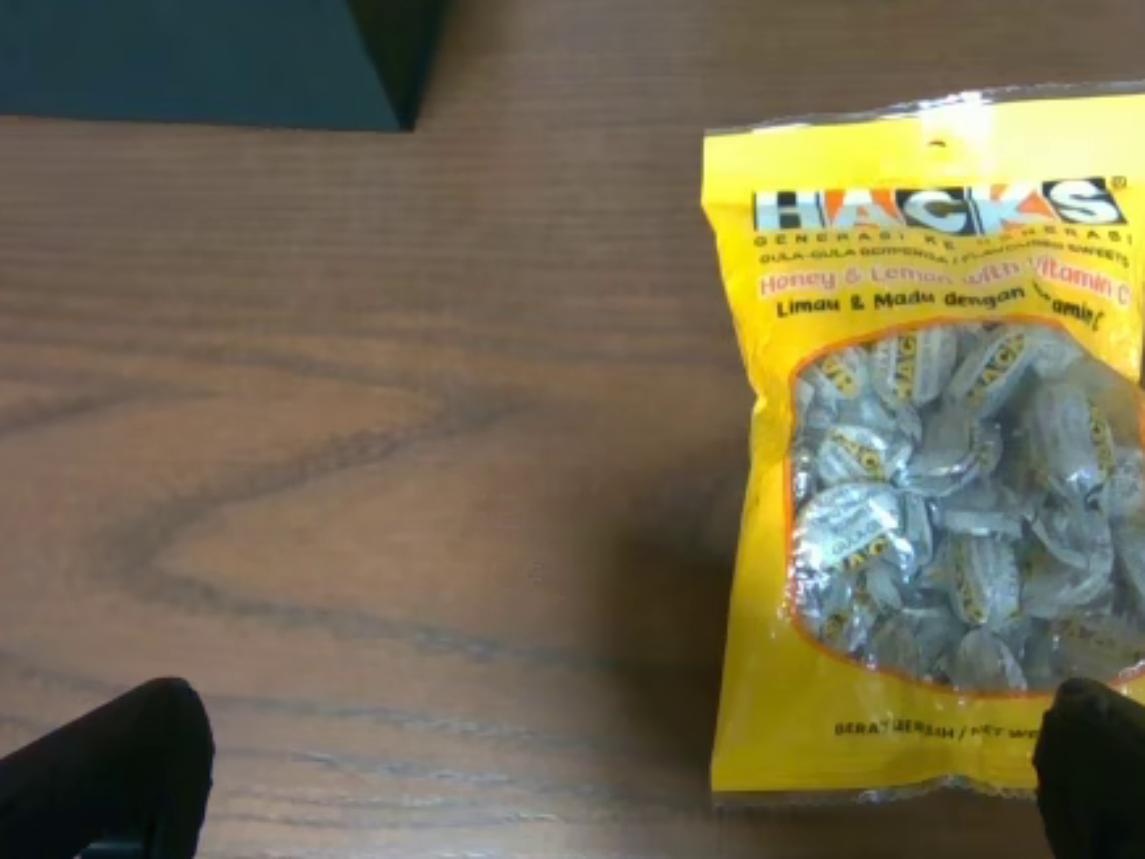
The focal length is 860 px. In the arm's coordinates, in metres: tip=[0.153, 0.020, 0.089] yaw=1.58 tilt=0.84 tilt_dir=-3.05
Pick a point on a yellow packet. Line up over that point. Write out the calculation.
Yellow packet: at (980, 560)
Going straight down, the gripper lands at: (661, 775)
Offset right in the picture ≈ 0.067 m
Offset up in the picture ≈ 0.041 m
Picture right, in the arm's axes = (cos(yaw), sin(yaw)) = (cos(1.58), sin(1.58)) = (-0.009, 1.000)
Picture up, in the arm's axes = (-sin(yaw), cos(yaw)) = (-1.000, -0.009)
Move = offset right * picture right + offset up * picture up = 0.067 * (-0.009, 1.000) + 0.041 * (-1.000, -0.009) = (-0.042, 0.067) m
Target = tip + move = (0.153, 0.020) + (-0.042, 0.067) = (0.111, 0.087) m
Length of the move = sqrt((-0.042)^2 + 0.067^2) = 0.079 m
Lined up to begin with (within 0.02 m)? 0.079 >= 0.02, so no
